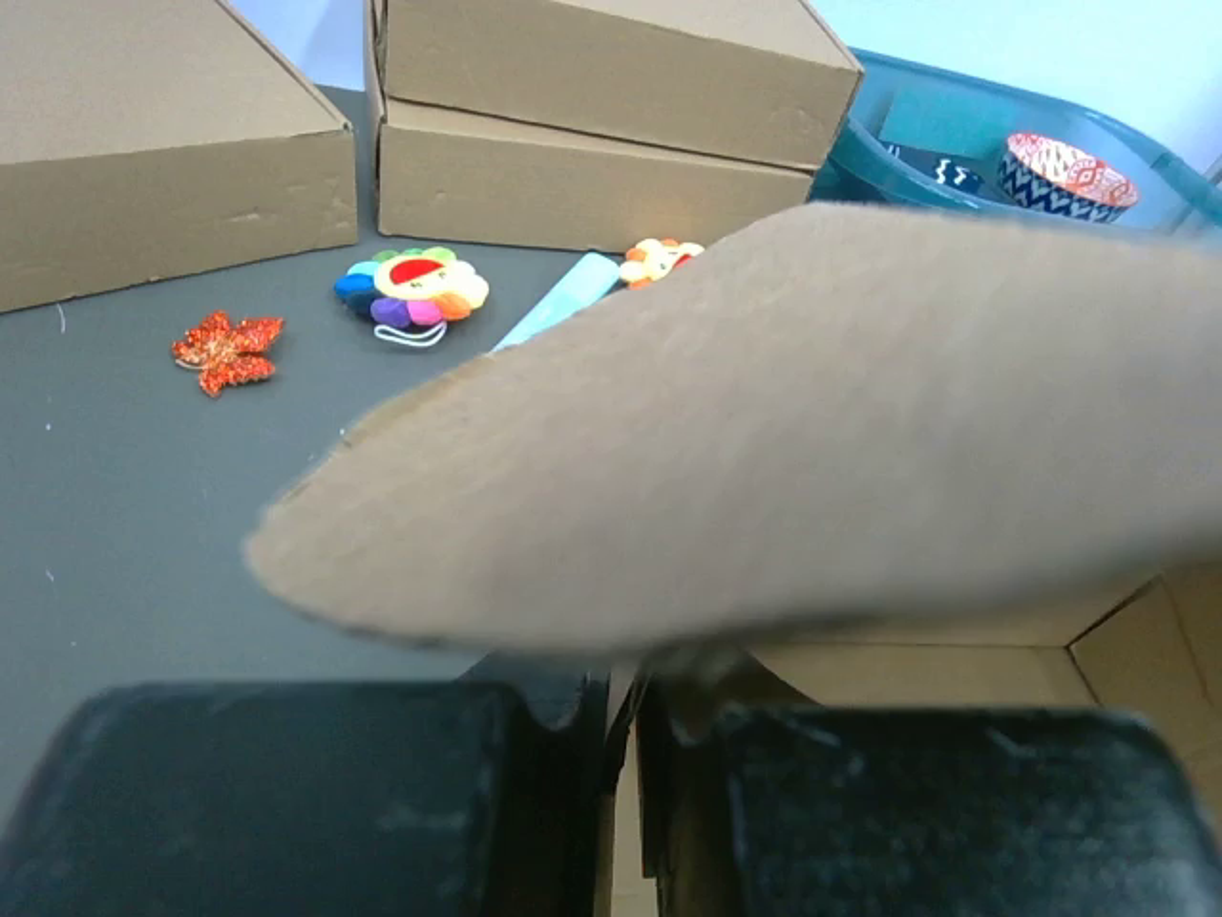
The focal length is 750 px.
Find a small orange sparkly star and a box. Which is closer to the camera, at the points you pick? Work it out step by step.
Small orange sparkly star: at (218, 348), depth ≈ 31.7 cm
Box: at (613, 67), depth ≈ 39.3 cm
Depths: 31.7 < 39.3
Closer: small orange sparkly star
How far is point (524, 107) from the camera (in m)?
0.400
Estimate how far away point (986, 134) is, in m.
0.659
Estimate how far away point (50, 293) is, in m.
0.315
